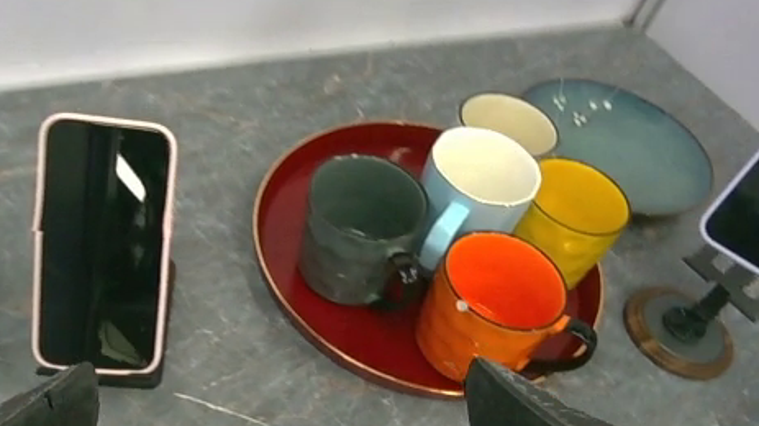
[request] Shove the phone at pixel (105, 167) toward the dark grey cup at pixel (368, 207): does it go left or right in this picture?
[reply] Right.
[request] To crop this photo so the orange cup at pixel (495, 302) stays in but the phone is cut off, which side should I trim from, right or left?
[reply] Left.
[request] Starting a slow downward pan at the top of the picture, which would a viewer see before the other: the orange cup at pixel (495, 302) or the phone?
[reply] The phone.
[request] Which way, left or right in the camera view, would the orange cup at pixel (495, 302) need to slide to close the horizontal gap with the dark grey cup at pixel (368, 207)?
[reply] Left.
[request] If the dark grey cup at pixel (368, 207) were moved to exactly where the phone is, would it look smaller in the photo?
[reply] No.
[request] A time-of-flight sensor at the camera times light round trips. Which gives the longer round trip: the phone or the dark grey cup at pixel (368, 207)?
[reply] The dark grey cup.
